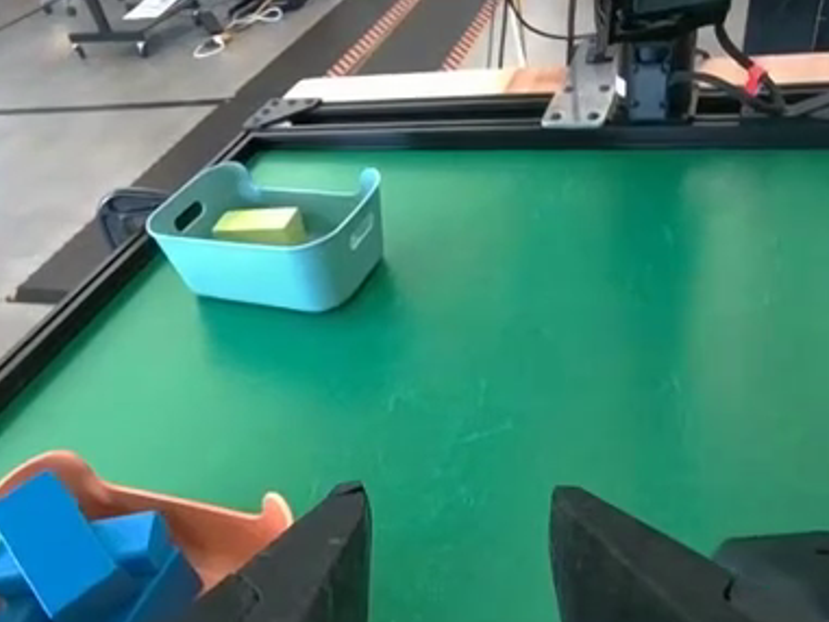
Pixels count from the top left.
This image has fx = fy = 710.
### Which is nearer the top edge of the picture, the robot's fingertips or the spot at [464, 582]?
the robot's fingertips

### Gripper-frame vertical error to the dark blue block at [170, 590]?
down 13.2 cm

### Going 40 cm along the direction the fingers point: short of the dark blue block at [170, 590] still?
no

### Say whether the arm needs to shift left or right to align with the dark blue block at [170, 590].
left

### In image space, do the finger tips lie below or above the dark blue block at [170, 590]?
above

